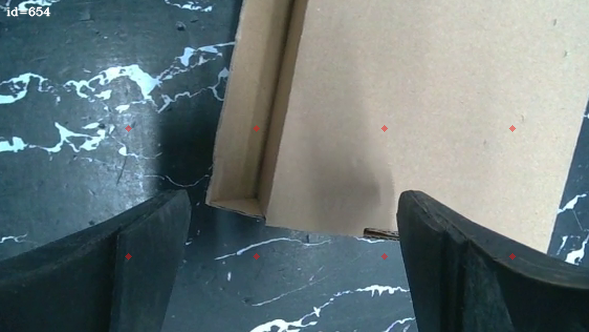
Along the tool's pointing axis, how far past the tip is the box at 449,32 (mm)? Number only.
55
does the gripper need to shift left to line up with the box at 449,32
No
